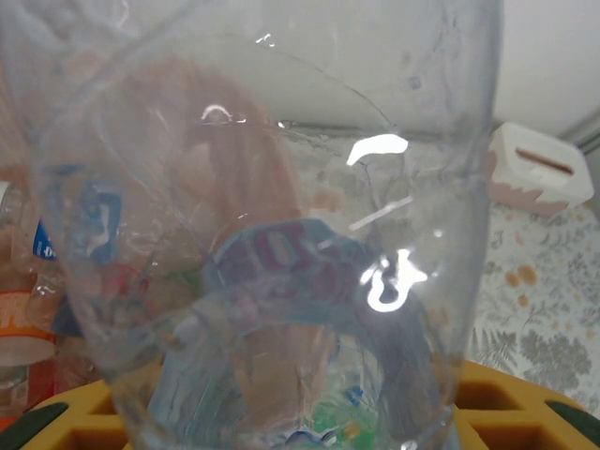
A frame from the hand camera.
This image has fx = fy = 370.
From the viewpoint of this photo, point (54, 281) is 11 in away.
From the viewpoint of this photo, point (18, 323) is 11 in away.
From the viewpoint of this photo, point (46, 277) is 11 in away.
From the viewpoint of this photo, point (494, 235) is 26 in away.
